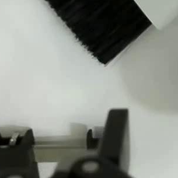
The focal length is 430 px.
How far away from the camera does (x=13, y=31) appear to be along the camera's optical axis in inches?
15.75

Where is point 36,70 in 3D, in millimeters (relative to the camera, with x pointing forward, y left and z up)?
(414, 48, 17)

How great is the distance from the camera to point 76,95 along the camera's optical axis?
1.383 feet

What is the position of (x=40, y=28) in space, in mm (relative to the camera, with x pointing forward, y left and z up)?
(396, 42, 55)

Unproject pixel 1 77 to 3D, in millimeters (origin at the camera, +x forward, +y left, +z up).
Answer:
(421, 80, 11)

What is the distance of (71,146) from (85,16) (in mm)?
139

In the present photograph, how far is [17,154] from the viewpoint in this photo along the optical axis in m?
0.43

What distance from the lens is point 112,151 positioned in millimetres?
126

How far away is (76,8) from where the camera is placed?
363mm

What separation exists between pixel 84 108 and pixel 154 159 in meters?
0.09

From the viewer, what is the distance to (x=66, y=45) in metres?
0.40

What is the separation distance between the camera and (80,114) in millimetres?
430

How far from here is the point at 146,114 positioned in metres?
0.42

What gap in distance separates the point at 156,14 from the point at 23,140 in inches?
6.99

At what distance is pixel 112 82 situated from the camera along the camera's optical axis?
412 mm

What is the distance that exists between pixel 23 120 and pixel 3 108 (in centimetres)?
2.3
